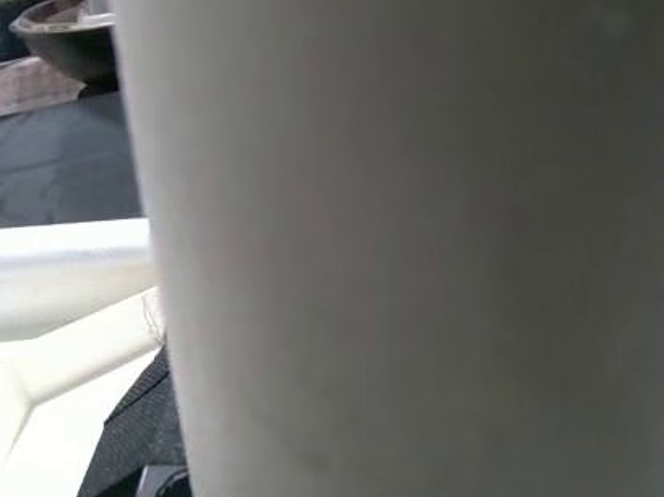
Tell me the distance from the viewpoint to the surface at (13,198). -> 52.6cm, roughly.
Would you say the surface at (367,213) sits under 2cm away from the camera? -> Nope.
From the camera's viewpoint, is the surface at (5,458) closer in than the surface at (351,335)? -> Nope.
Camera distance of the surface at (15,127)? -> I'd say 69.3cm.
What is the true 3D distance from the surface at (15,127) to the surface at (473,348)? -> Looks like 75.0cm.
